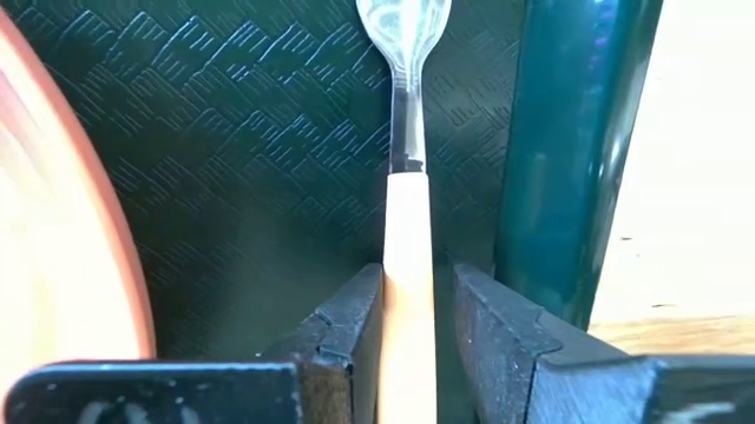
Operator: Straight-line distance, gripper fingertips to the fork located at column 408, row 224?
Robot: 0.019 meters
